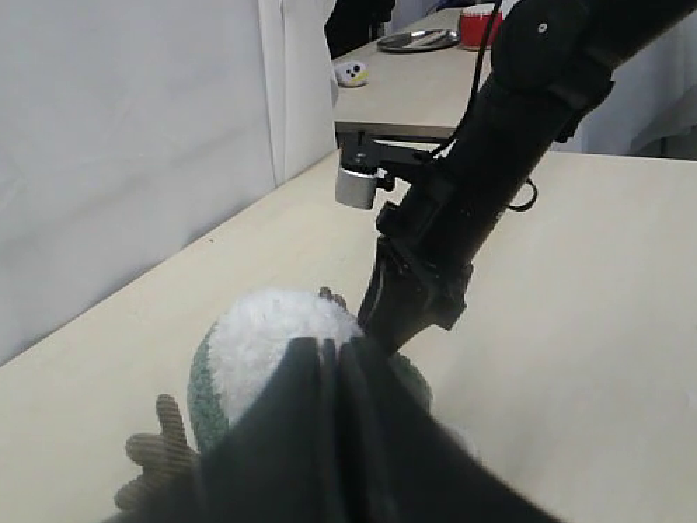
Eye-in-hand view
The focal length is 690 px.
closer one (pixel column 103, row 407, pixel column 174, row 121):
pixel column 103, row 407
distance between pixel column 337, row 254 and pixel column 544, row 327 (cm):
29.3
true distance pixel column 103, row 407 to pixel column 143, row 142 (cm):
36.4
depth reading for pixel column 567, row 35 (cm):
39.8
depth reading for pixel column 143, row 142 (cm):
88.0
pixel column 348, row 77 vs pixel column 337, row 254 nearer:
pixel column 337, row 254
